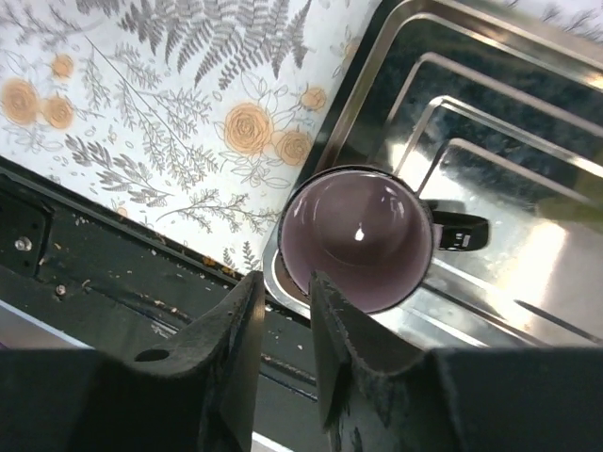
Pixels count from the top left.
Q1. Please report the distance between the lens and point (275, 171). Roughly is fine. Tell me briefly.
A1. Depth: 33 cm.

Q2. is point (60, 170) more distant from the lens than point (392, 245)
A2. Yes

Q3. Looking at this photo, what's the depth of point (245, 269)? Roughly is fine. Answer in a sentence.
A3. It's roughly 35 cm from the lens.

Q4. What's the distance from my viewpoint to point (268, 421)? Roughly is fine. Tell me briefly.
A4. Approximately 37 cm.

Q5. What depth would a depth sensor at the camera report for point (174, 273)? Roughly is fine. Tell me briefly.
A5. About 36 cm from the camera.

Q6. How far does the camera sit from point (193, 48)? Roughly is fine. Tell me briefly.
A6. Approximately 32 cm.

